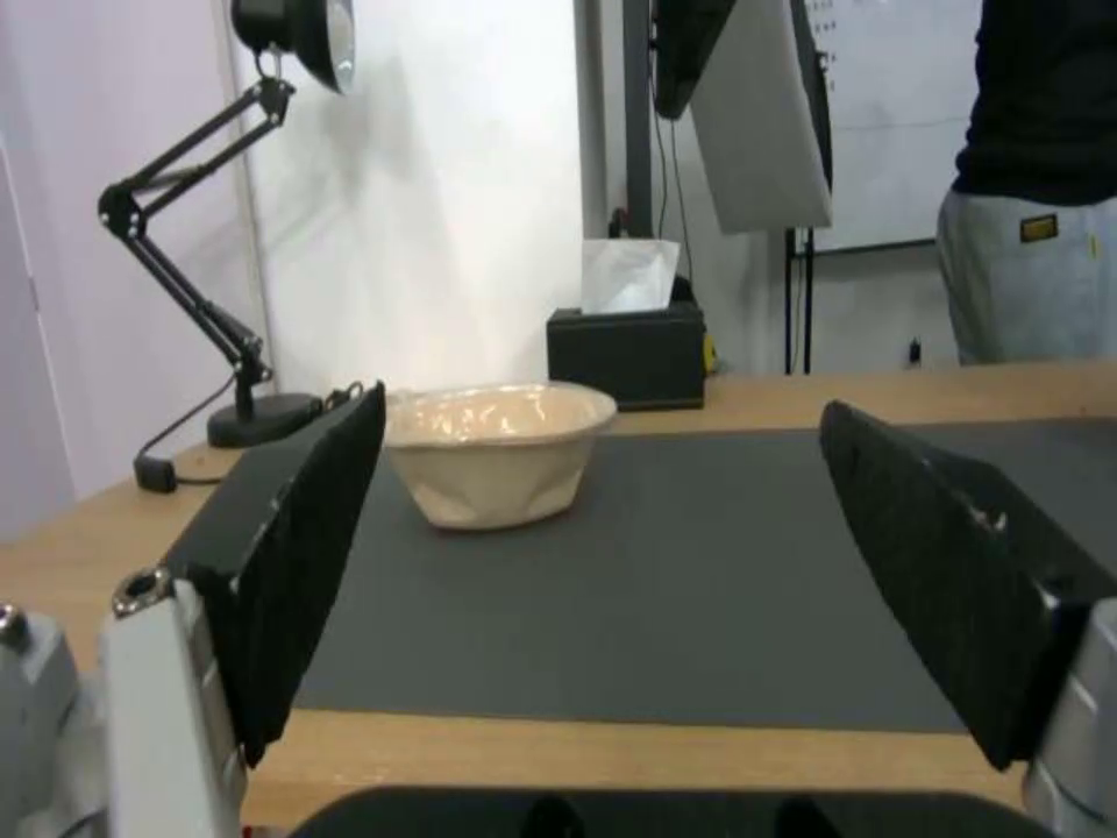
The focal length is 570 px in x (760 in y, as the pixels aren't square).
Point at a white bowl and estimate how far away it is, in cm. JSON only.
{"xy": [486, 457], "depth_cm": 42.6}
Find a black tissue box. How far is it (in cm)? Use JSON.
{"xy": [641, 356], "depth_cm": 71.5}
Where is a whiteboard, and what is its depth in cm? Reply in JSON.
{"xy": [897, 56], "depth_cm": 244.2}
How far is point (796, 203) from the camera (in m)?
1.744
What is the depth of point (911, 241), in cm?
253.8
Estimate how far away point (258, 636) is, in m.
0.082
